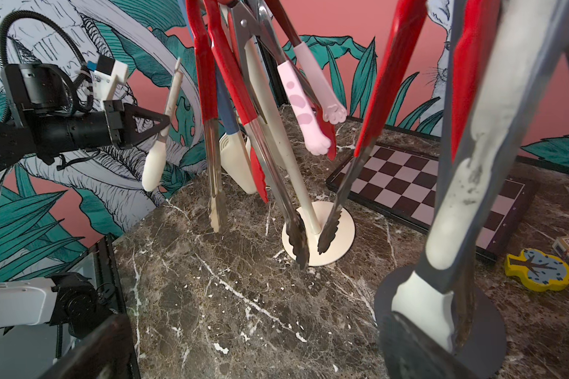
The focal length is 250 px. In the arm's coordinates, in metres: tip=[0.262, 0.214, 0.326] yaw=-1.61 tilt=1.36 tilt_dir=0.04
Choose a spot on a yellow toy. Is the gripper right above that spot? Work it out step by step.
Yellow toy: at (542, 271)
Spot straight below the gripper: below the image
Error right in the image ~ 0.283 m
Error up in the image ~ 0.136 m
Image right, in the arm's axes = (cos(yaw), sin(yaw)) = (cos(-1.61), sin(-1.61)) = (-0.039, -0.999)
Image up, in the arm's axes = (-sin(yaw), cos(yaw)) = (0.999, -0.039)
Move = error right * image right + error up * image up = 0.283 * (-0.039, -0.999) + 0.136 * (0.999, -0.039) = (0.125, -0.288) m
Goal = tip + move = (0.262, 0.214) + (0.125, -0.288) = (0.387, -0.074) m
Length of the move = sqrt(0.125**2 + (-0.288)**2) = 0.314 m
Lined up (within 0.02 m)? 0.314 >= 0.02, so no
